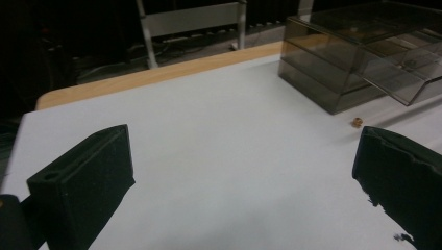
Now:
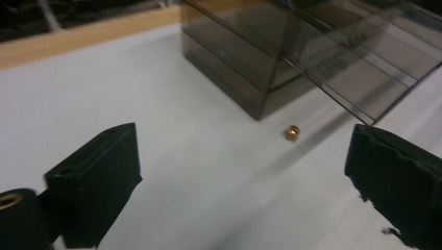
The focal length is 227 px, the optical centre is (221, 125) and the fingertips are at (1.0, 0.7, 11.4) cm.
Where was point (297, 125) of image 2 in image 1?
[361, 119]
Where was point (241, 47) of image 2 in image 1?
[324, 67]
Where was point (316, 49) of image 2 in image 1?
[375, 67]
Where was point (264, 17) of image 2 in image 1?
[341, 49]
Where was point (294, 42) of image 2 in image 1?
[360, 63]
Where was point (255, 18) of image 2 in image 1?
[336, 50]
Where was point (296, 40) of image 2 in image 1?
[362, 61]
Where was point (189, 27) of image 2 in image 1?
[285, 57]
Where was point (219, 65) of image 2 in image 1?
[306, 80]
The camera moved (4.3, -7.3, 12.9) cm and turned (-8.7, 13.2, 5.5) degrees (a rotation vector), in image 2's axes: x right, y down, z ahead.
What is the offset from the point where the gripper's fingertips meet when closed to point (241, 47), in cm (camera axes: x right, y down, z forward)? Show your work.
Match in image 1: (324, 67)
Lens distortion: small, but the point shifts too little to triangulate reliably
Estimated depth ≈ 18.9 cm
Right of the camera = (x − centre x) × depth / focal length = (241 − 221) × 18.9 / 227 = 1.7 cm
Down from the camera = (y − centre y) × depth / focal length = (47 − 125) × 18.9 / 227 = -6.5 cm
From the fingertips = (right, down, depth) − fingertips = (1.7, -6.5, 18.9) − (1.0, 0.7, 11.4) = (0.7, -7.2, 7.5) cm
Between the fingers? no
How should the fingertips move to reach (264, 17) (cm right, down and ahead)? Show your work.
Match in image 1: (341, 49)
Lens distortion: small, but the point shifts too little to triangulate reliably
Estimated depth ≈ 15.7 cm
Right of the camera = (x − centre x) × depth / focal length = (264 − 221) × 15.7 / 227 = 3.0 cm
Down from the camera = (y − centre y) × depth / focal length = (17 − 125) × 15.7 / 227 = -7.5 cm
From the fingertips = (right, down, depth) − fingertips = (3.0, -7.5, 15.7) − (1.0, 0.7, 11.4) = (2.0, -8.2, 4.3) cm
Between the fingers? no
